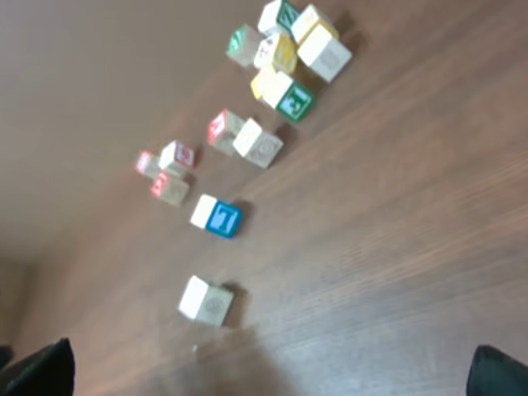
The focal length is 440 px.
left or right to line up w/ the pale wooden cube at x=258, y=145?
To reach the pale wooden cube at x=258, y=145, the hand has to go left.

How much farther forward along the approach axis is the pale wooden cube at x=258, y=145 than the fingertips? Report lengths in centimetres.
The along-axis distance from the fingertips to the pale wooden cube at x=258, y=145 works out to 30.7 cm.

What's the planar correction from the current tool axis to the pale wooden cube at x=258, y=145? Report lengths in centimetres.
Aligning the claw with the pale wooden cube at x=258, y=145 in the gripper's frame takes 1.3 cm left and 4.1 cm down.

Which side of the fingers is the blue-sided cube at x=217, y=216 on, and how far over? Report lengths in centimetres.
Lining my fingers up with the blue-sided cube at x=217, y=216 takes a sideways move of 5.1 cm left.

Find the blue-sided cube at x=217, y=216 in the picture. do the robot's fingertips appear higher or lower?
In the picture, the robot's fingertips appear lower than the blue-sided cube at x=217, y=216.

